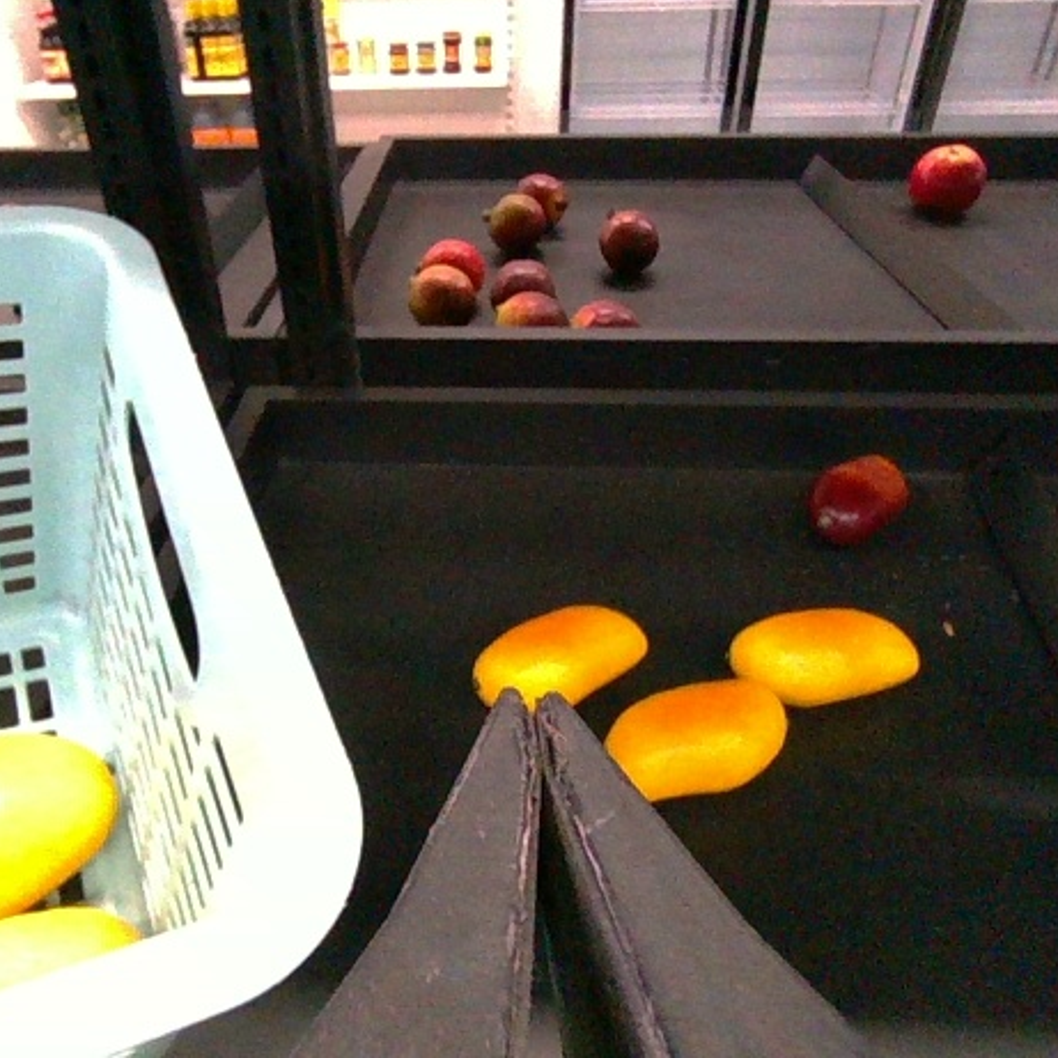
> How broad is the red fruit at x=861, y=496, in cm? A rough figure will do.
My estimate is 6 centimeters.
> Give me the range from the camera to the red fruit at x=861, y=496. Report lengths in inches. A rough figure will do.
Close to 29 inches.
